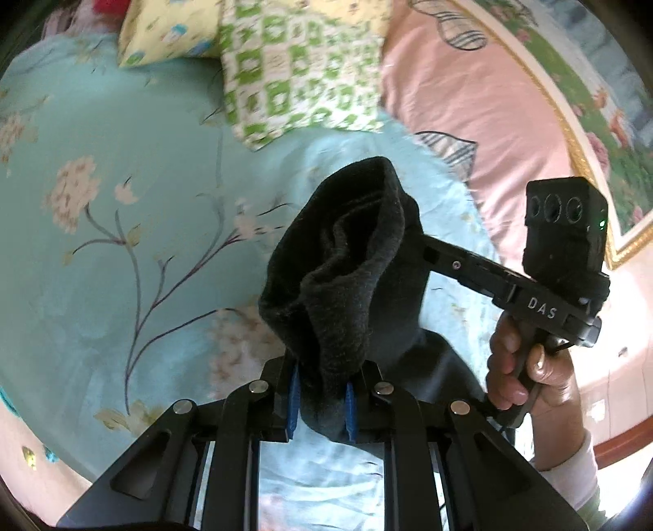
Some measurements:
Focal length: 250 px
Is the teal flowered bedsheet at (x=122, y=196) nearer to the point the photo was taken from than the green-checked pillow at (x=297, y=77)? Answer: yes
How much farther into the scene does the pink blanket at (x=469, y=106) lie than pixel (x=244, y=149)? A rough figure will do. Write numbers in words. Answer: six inches
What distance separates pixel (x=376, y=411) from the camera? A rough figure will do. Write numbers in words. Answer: three inches
